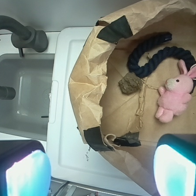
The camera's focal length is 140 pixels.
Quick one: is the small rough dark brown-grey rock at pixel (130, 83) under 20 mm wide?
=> No
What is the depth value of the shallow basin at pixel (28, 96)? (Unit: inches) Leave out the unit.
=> 14.6
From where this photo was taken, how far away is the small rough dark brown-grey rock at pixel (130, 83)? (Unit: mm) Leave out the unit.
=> 223
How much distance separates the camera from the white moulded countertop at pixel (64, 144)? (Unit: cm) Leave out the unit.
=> 27.0
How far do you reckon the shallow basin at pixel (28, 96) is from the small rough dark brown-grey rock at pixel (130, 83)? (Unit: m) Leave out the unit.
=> 0.275
